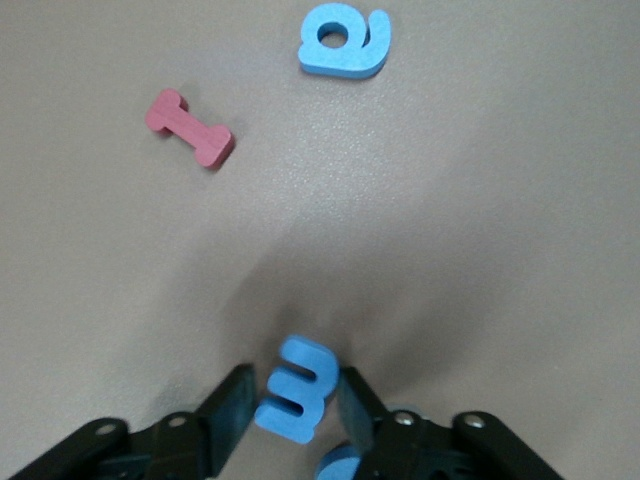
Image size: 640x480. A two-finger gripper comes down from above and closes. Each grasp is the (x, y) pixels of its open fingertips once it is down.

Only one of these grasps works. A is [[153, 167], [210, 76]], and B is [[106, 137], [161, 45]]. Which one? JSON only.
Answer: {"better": "A", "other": "misses"}

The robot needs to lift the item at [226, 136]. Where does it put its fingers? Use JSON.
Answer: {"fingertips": [[129, 83], [256, 180]]}

